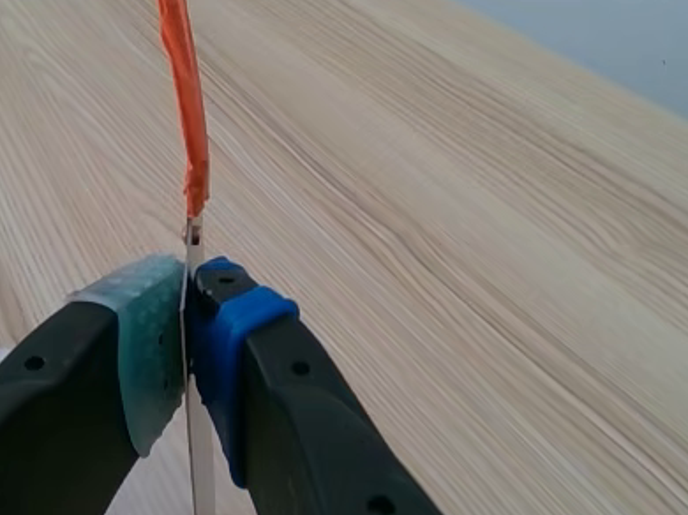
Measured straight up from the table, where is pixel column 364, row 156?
Relative to the table, the height of pixel column 364, row 156 is 0.0 cm.
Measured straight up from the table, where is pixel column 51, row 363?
Measured up from the table, pixel column 51, row 363 is at 17.1 cm.
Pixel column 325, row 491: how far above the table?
Pixel column 325, row 491 is 17.8 cm above the table.
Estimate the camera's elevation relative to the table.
The camera is 24.1 cm above the table.
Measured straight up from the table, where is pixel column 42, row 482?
Relative to the table, the height of pixel column 42, row 482 is 16.4 cm.
